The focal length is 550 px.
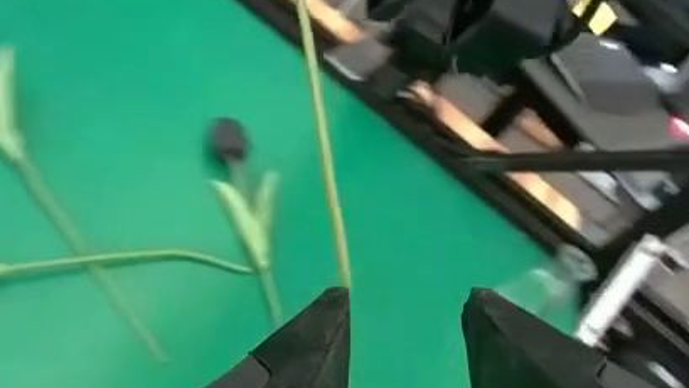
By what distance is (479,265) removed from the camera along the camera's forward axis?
62.8cm

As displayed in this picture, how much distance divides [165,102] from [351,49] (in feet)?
1.012

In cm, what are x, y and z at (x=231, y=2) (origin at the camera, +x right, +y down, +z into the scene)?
(-14.6, -24.6, 71.5)

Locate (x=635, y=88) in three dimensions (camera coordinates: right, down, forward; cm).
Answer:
(62.9, -22.6, 118.5)

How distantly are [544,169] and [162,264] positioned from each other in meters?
0.477

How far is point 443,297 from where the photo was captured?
557mm

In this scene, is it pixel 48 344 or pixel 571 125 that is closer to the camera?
pixel 48 344

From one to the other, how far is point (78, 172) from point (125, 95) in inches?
4.40

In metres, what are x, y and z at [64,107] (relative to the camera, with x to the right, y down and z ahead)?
(-0.235, -0.073, 0.459)

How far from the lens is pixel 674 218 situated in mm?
640

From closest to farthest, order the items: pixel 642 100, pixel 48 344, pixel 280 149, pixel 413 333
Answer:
1. pixel 48 344
2. pixel 413 333
3. pixel 280 149
4. pixel 642 100

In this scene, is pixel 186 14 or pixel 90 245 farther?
pixel 186 14

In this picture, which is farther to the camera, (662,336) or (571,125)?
(571,125)

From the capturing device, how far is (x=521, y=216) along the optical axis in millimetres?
730

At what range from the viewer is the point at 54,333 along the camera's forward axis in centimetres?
33.7

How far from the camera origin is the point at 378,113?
0.726m

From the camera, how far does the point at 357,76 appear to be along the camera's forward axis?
2.365 ft

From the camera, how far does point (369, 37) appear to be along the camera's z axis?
804mm

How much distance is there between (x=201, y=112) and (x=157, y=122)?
5.3 cm

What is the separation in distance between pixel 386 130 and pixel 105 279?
0.424m

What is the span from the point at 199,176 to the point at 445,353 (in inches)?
10.99

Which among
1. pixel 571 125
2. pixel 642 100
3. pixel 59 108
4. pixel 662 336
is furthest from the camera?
pixel 642 100

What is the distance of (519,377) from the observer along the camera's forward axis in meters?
0.074
